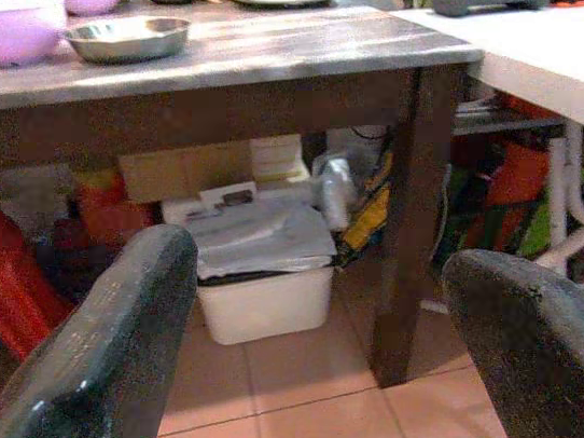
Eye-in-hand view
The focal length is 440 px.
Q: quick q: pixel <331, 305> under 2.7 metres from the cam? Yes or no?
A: yes
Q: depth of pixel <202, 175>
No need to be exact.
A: 1.05 metres
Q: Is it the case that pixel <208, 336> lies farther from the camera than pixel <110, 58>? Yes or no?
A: yes
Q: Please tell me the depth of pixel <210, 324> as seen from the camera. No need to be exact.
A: 1.01 metres
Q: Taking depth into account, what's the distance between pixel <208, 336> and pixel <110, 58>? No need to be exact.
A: 0.75 metres
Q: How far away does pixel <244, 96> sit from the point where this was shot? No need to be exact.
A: 0.51 metres
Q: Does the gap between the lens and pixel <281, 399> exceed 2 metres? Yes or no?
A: no
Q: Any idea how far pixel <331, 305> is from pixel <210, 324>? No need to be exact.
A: 0.32 metres
